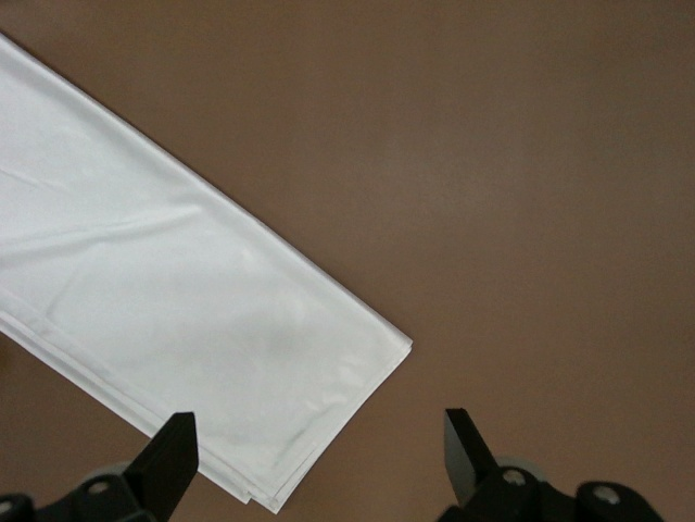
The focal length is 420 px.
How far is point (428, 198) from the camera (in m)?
0.542
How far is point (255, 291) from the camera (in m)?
0.550
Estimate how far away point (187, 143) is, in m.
0.532
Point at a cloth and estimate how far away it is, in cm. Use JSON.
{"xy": [318, 426], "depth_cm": 56.7}
